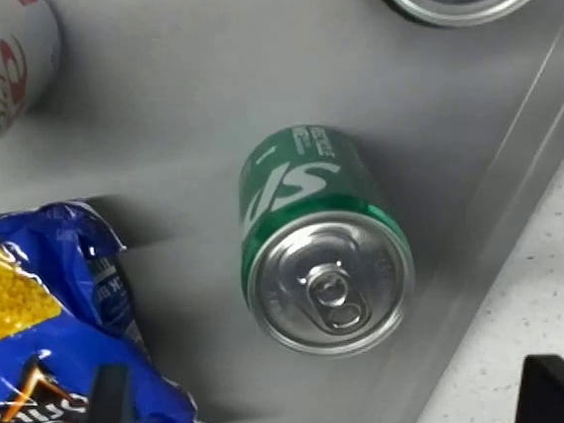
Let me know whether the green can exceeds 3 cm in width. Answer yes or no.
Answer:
Yes.
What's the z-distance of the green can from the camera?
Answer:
22.4 cm.
